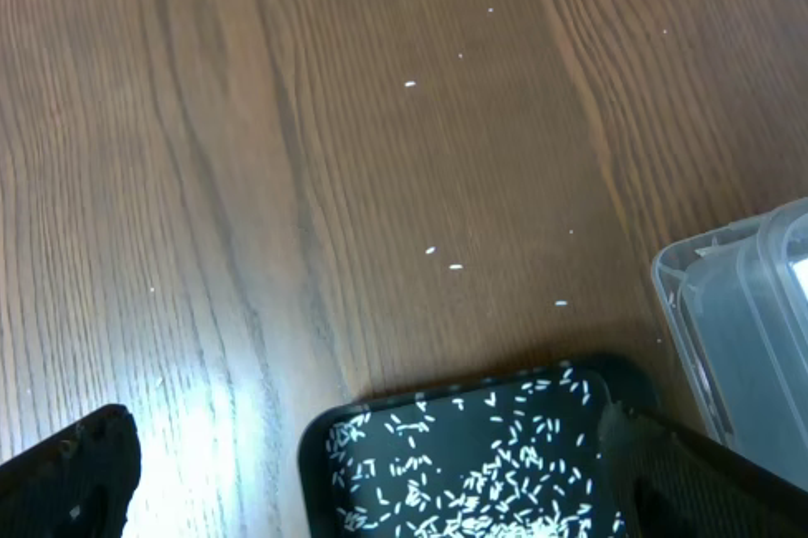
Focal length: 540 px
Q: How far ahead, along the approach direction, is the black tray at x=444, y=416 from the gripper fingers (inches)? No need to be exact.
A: Around 7in
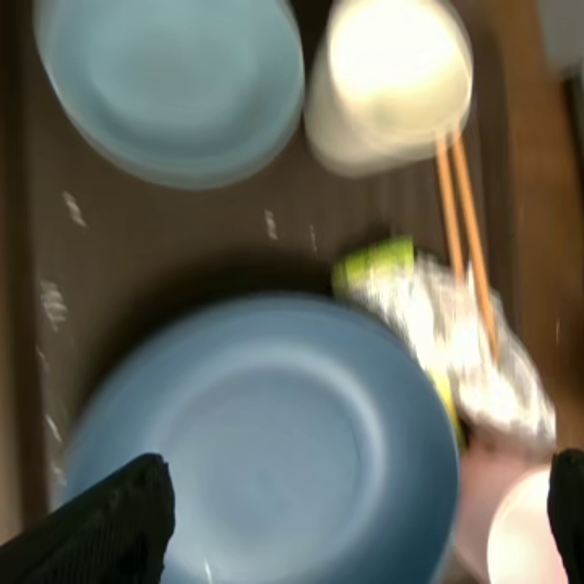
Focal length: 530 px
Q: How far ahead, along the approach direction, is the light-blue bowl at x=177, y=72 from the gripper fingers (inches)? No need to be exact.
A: Around 10in
